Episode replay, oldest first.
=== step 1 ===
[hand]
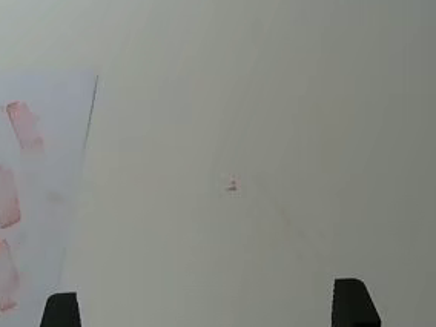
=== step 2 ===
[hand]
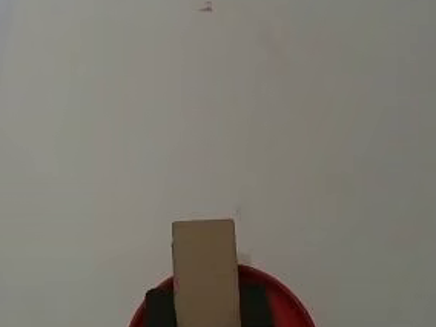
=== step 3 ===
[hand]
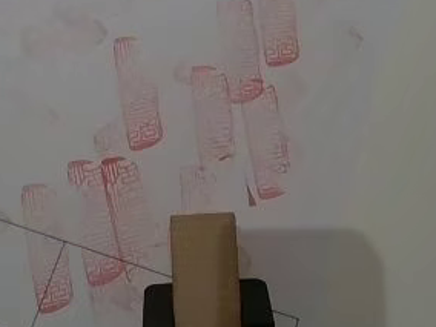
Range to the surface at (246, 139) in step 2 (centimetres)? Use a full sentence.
The camera is separated from the surface at (246, 139) in step 2 by 23.7 centimeters.

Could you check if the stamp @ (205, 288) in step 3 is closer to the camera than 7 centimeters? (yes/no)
No

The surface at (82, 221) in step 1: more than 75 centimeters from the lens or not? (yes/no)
No

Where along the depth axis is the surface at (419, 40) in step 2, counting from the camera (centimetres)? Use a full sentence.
The camera is separated from the surface at (419, 40) in step 2 by 25.5 centimeters.

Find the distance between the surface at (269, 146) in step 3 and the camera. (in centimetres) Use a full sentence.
The surface at (269, 146) in step 3 has a depth from the camera of 18.3 centimeters.

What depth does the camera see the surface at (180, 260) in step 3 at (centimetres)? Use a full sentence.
The camera sees the surface at (180, 260) in step 3 at a depth of 17.2 centimeters.

